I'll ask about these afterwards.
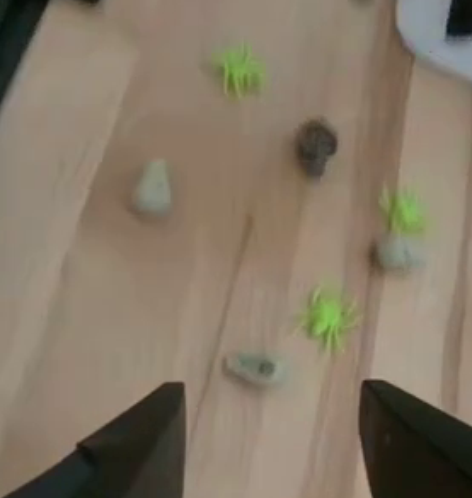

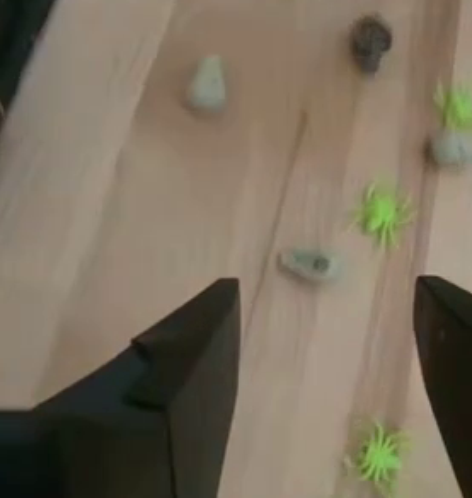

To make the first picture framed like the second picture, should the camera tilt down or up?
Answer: down
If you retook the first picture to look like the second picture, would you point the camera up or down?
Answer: down
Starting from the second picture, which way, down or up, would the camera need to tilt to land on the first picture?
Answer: up
